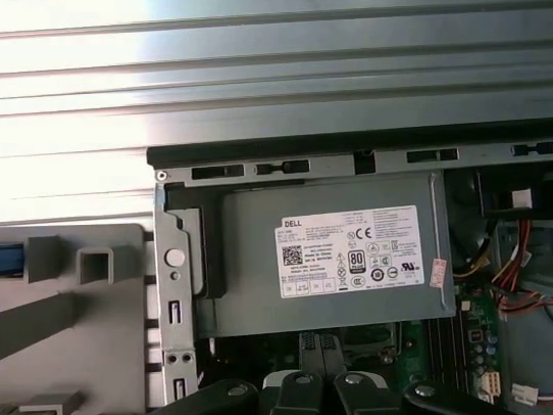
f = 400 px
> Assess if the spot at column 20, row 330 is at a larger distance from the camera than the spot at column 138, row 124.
No.
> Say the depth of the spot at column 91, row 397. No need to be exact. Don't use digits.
Three hundred seventy-one millimetres.
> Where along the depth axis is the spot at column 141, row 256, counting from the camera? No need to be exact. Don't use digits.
Three hundred seventy-six millimetres.
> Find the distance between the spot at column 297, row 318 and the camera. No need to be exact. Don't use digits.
Two hundred fifteen millimetres.
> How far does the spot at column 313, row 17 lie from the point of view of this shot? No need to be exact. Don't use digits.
Three hundred eighty-one millimetres.
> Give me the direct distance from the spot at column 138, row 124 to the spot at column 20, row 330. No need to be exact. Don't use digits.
One hundred ninety-four millimetres.
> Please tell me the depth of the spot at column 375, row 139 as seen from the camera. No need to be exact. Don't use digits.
Two hundred six millimetres.
